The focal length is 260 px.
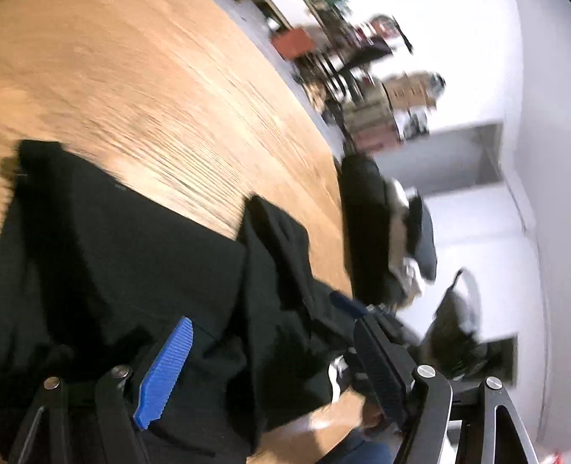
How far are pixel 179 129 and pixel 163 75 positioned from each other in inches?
2.03

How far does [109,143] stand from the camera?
0.400 feet

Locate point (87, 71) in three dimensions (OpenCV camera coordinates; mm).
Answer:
(-121, -105, 103)

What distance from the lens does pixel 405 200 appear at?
0.579m

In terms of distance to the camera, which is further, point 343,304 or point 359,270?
point 359,270

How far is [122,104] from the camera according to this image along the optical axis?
5.14 inches

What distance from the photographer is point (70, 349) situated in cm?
7.9

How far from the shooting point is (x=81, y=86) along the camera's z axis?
10.1 cm

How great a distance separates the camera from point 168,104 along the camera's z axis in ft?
0.546

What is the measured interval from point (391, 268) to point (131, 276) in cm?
54.8

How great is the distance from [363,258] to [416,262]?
12.9 cm

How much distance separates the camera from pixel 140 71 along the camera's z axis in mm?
143

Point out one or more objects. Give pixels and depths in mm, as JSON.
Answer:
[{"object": "garment", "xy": [117, 256], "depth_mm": 111}]

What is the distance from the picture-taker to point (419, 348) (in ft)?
0.534

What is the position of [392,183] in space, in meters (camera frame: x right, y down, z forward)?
(0.269, -0.124, 0.606)

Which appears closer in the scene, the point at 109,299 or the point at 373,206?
the point at 109,299

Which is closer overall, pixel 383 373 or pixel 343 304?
pixel 383 373

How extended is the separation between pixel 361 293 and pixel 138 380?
0.568 metres
